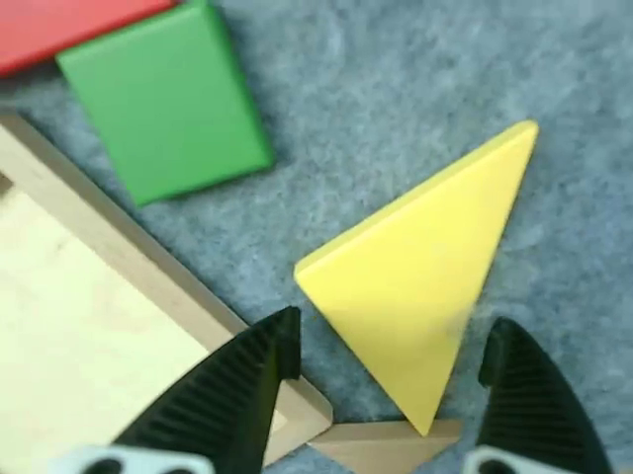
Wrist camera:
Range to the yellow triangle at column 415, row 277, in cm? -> 11.5
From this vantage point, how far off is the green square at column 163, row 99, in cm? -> 9.7
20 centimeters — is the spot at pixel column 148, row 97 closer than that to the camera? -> Yes.
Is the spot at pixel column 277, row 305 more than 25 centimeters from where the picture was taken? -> No.
